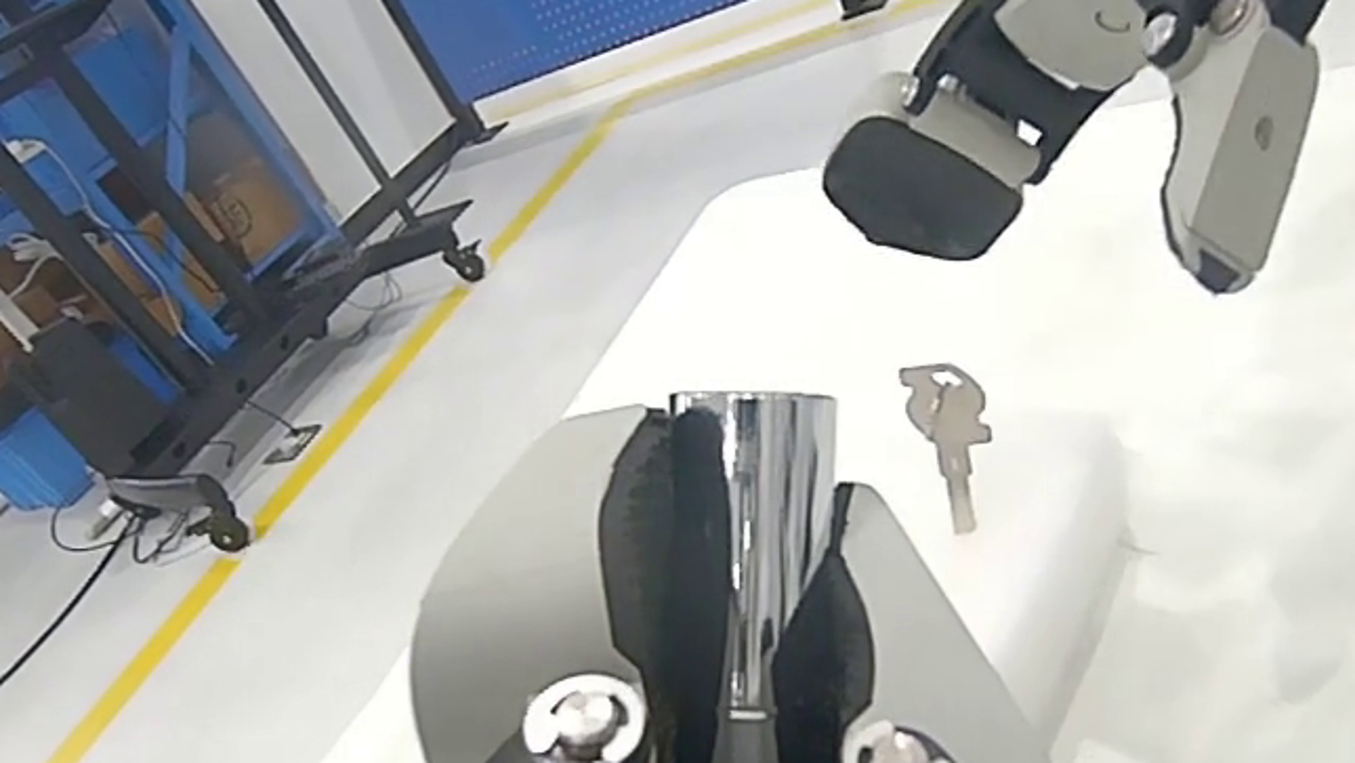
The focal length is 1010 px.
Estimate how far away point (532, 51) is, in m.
3.31
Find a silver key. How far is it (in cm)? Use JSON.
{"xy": [946, 406], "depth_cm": 30.4}
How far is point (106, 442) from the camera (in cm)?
203.6
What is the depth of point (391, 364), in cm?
237.4
